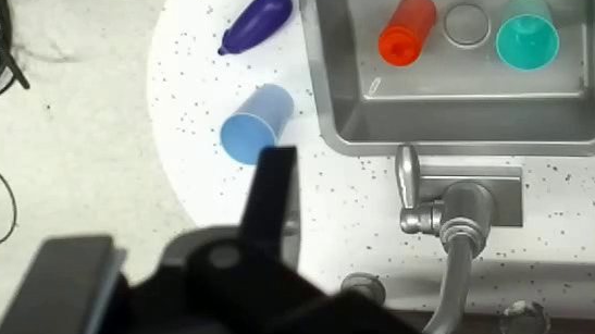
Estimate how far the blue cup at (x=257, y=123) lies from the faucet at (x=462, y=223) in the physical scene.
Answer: 7.2 inches.
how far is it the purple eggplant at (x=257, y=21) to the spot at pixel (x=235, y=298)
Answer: 22.0 inches.
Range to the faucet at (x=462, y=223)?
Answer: 24.3 inches.
